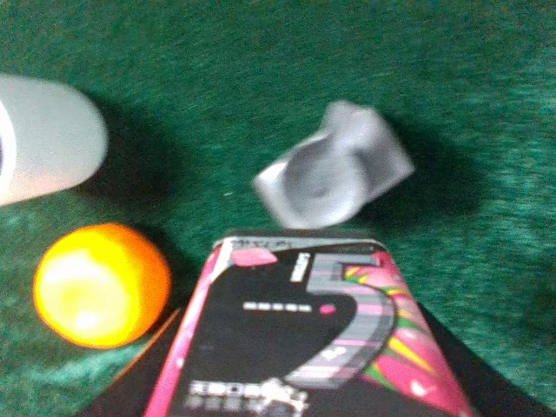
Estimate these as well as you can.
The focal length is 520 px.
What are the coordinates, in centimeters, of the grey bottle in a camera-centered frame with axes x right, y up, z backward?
[2.6, 2.0, -23.1]
